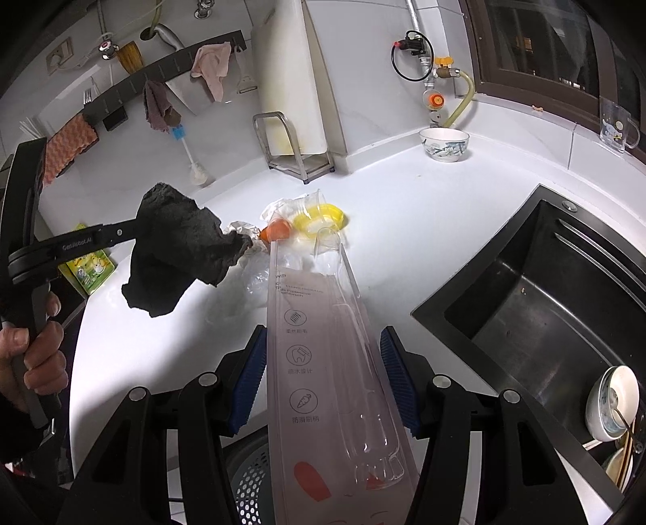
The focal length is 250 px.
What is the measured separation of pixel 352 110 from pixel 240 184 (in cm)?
35.6

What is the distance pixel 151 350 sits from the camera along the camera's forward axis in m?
0.283

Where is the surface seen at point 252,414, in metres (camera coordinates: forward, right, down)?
(0.203, -0.068, 0.132)

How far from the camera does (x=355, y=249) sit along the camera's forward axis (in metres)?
0.326

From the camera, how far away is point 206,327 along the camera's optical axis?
11.43 inches

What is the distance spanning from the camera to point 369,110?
44.8 cm

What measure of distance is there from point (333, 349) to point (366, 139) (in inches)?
19.93

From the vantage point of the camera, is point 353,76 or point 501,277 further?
point 353,76

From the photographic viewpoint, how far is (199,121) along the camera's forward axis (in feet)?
1.572

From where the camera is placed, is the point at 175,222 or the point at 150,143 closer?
the point at 175,222

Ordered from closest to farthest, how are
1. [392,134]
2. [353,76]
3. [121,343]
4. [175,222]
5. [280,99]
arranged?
[175,222] < [121,343] < [353,76] < [280,99] < [392,134]

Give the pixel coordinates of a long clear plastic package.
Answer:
[318, 363]

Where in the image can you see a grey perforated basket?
(250, 476)

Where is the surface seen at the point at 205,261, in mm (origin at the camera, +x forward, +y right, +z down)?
(219, -114, -14)

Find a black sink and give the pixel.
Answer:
(544,303)

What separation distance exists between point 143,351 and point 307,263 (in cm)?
30.9

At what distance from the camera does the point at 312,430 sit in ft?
0.283

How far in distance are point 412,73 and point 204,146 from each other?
0.552 metres

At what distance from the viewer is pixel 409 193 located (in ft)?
1.295

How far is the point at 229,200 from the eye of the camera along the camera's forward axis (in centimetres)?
55.9
